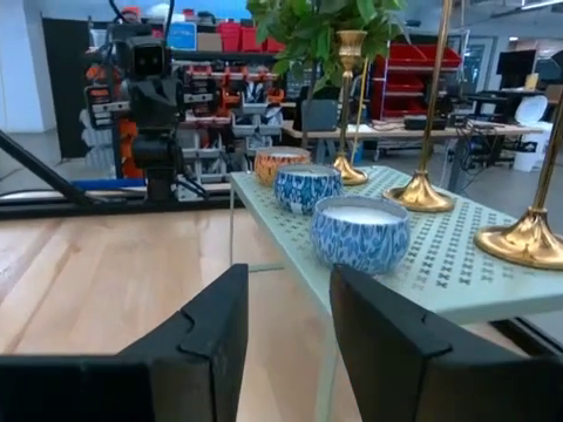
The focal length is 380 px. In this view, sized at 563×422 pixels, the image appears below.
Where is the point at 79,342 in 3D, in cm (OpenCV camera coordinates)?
(-20.2, 13.2, 36.1)

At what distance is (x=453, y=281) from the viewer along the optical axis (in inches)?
9.41

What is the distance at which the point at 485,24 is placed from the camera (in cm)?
445.9

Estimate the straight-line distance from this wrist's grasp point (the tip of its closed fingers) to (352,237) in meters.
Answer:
0.119

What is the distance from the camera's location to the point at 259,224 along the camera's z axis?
1.103 feet

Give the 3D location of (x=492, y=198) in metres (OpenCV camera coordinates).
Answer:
(2.016, -0.118, 3.811)

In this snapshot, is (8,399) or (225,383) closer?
(8,399)

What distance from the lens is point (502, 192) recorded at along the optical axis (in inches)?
156.88

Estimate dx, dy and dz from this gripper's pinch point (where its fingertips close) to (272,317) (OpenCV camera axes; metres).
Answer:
(-0.012, 0.099, 0.313)

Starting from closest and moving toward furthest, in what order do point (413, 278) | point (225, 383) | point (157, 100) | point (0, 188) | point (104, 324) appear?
point (225, 383) < point (413, 278) < point (104, 324) < point (157, 100) < point (0, 188)

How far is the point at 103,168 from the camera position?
2743mm

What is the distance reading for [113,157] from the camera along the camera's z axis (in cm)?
269.3

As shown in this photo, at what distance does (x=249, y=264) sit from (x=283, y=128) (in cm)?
200.7

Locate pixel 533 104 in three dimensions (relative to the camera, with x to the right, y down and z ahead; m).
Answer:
(3.183, -1.350, 5.065)

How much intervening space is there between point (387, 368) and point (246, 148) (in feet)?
7.897

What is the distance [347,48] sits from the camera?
1.663 ft

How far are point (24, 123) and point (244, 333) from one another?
5.423 meters

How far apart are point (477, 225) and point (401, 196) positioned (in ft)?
0.229

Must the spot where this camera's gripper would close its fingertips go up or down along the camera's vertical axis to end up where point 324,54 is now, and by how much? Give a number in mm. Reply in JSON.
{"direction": "up", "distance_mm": 229}

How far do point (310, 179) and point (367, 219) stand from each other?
3.56 inches

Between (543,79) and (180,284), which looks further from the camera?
(543,79)

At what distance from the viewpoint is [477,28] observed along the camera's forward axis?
14.663ft

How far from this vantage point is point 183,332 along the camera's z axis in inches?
2.53

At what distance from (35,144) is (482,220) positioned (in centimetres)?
511.4

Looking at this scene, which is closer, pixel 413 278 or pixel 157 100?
pixel 413 278

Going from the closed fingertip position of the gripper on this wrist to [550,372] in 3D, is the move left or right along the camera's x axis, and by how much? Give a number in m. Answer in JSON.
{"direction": "right", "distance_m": 0.024}

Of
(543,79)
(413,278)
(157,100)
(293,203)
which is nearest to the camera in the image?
(413,278)
